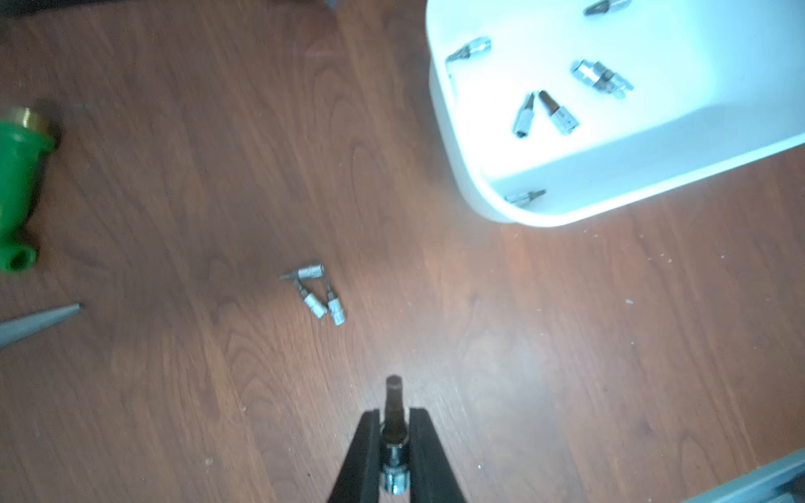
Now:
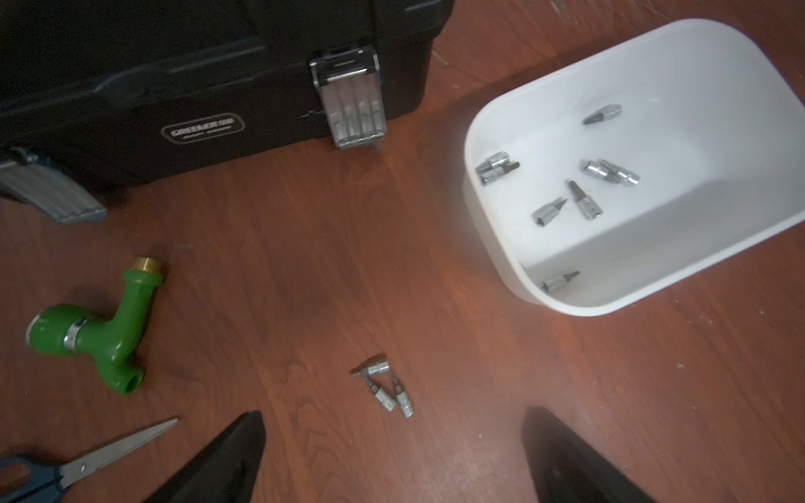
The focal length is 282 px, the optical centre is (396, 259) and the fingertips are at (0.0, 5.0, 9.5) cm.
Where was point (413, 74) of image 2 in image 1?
out of view
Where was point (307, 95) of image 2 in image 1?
out of view
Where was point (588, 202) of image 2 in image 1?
[565, 113]
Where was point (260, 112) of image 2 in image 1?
out of view
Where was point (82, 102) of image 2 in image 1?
out of view
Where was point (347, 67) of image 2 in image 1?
out of view
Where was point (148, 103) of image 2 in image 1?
out of view
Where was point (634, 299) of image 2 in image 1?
[598, 212]
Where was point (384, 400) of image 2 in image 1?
[313, 305]
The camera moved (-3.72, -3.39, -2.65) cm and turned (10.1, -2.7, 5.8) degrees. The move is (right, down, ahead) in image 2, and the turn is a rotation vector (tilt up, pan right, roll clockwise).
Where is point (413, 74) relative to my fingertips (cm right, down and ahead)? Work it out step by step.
Same point in image 1: out of view, so can't triangulate
Estimated depth ≈ 23.2 cm
Right of the camera ≈ 1.4 cm
Down from the camera ≈ -14.3 cm
Offset = (right, down, depth) - fingertips = (1.4, -14.3, 23.2) - (0.0, 5.0, 9.5) = (1.4, -19.3, 13.7) cm
Between the fingers? no
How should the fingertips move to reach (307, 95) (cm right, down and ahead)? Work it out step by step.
Same point in image 1: out of view, so can't triangulate
Estimated depth ≈ 22.2 cm
Right of the camera ≈ -7.0 cm
Down from the camera ≈ -12.1 cm
Offset = (right, down, depth) - fingertips = (-7.0, -12.1, 22.2) - (0.0, 5.0, 9.5) = (-7.0, -17.1, 12.7) cm
Between the fingers? no
